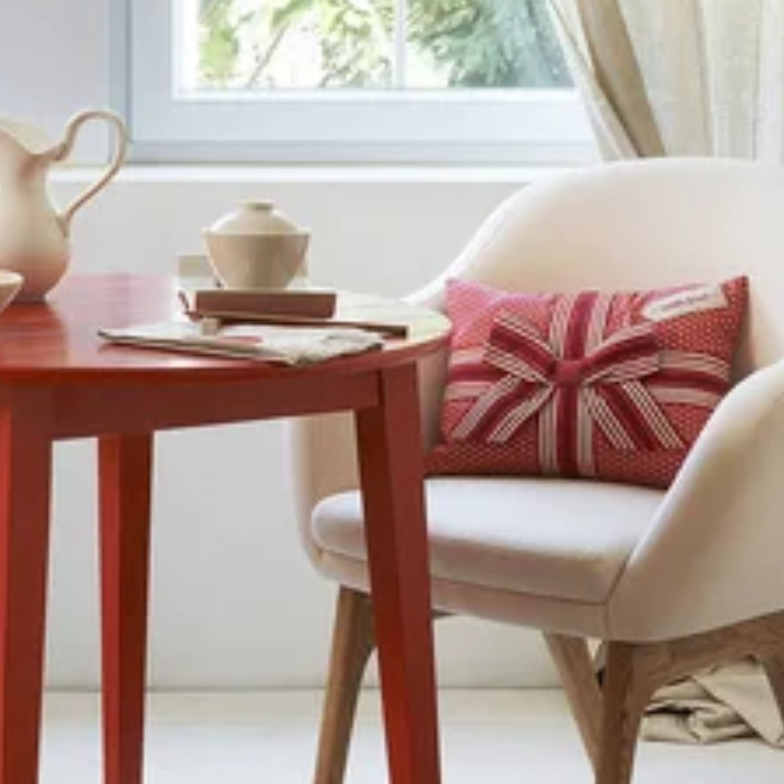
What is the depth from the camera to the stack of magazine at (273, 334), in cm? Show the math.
Opposite edges: (101, 332), (403, 339)
Physical size parallel to the image plane ≈ 28.7 cm
Size in pixels = √((403 − 101)² + (339 − 332)²) = 302 px
Focal length ≈ 2900 px
Distance from the camera = focal length × physical size / size in pixels = 2900 × 28.7 / 302 = 275.6 cm
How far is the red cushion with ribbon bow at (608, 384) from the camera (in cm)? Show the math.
Opposite edges: (444, 378), (737, 378)
Physical size parallel to the image plane ≈ 33.0 cm
Size in pixels = 737 − 444 = 293 px
Distance from the camera = focal length × physical size / size in pixels = 2900 × 33.0 / 293 = 326.6 cm
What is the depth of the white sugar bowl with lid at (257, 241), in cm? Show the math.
Opposite edges: (205, 246), (309, 246)
Physical size parallel to the image plane ≈ 10.2 cm
Size in pixels = 309 − 205 = 104 px
Distance from the camera = focal length × physical size / size in pixels = 2900 × 10.2 / 104 = 284.4 cm
